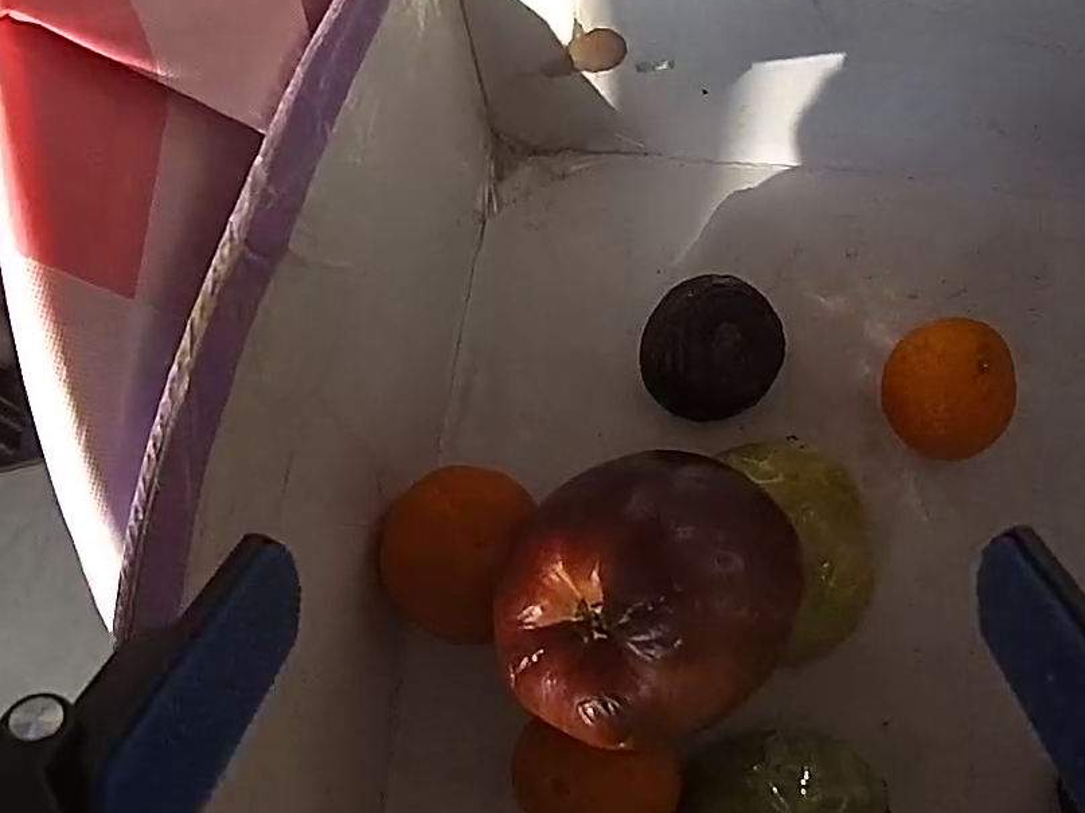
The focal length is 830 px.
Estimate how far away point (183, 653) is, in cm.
7.6
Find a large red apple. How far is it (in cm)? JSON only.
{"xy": [648, 593], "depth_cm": 14.7}
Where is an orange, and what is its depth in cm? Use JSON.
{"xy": [948, 393], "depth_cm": 20.5}
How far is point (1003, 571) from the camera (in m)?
0.100
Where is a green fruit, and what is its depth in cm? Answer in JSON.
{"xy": [814, 491], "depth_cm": 20.4}
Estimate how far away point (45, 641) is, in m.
0.864
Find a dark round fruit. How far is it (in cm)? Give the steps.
Position in the image: (715, 344)
Edges: (665, 409), (756, 289)
Apparent span = √((756 − 665)² + (409 − 289)²) = 151 px
Physical span ≈ 4.0 cm
Depth = focal length × physical span / apparent span = 830 × 4.0 / 151 = 22.0 cm
